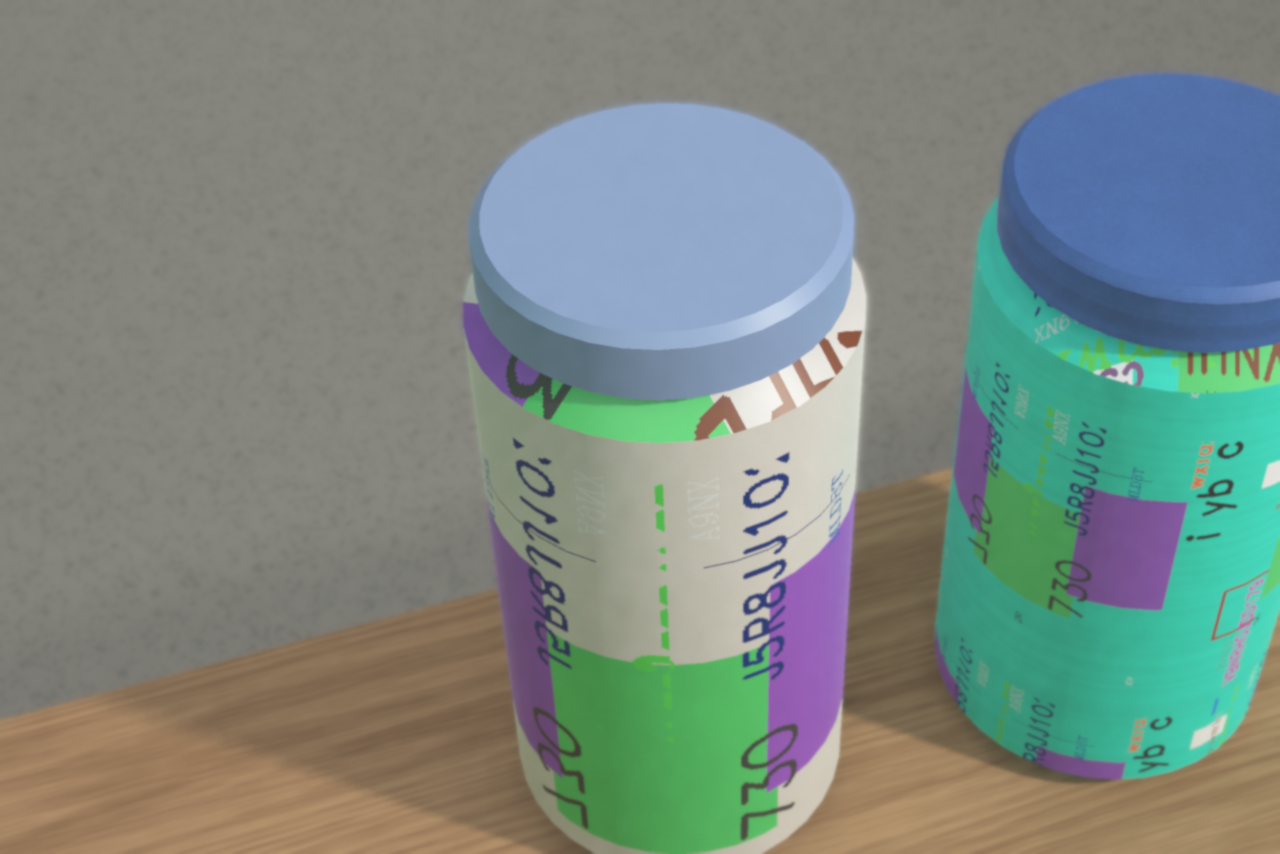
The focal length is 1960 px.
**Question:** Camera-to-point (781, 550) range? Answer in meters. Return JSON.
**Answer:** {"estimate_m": 0.347}

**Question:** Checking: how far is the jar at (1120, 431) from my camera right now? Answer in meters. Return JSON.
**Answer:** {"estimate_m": 0.351}

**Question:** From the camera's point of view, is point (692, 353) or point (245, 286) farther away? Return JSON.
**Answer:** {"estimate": "point (245, 286)"}

